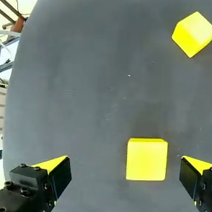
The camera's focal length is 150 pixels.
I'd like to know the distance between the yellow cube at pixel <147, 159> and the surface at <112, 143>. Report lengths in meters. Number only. 0.043
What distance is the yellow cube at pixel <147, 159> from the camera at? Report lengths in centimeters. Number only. 10.1
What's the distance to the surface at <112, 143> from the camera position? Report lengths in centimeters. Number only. 13.8
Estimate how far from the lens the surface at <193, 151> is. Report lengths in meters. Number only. 0.120
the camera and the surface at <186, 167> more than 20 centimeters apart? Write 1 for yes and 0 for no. 0
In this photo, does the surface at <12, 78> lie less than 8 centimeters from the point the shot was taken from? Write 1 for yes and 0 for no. 0
